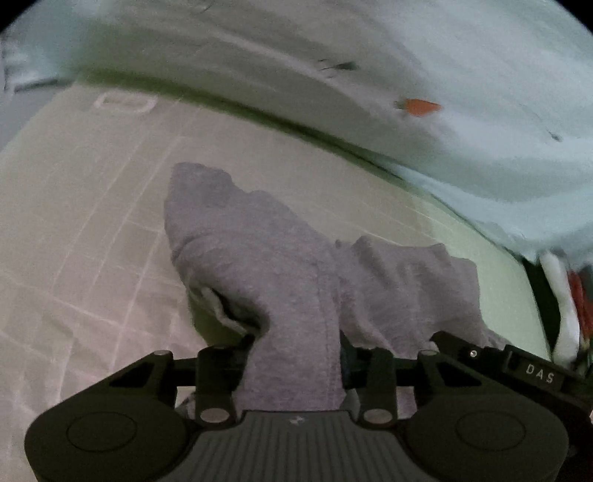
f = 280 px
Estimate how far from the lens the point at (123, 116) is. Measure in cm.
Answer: About 27.1 cm
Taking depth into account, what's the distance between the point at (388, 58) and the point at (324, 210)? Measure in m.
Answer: About 0.234 m
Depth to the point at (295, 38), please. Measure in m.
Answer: About 0.259 m
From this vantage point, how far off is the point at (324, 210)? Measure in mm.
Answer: About 330 mm
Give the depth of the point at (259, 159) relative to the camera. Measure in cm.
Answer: About 33.1 cm
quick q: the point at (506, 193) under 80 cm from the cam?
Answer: Yes
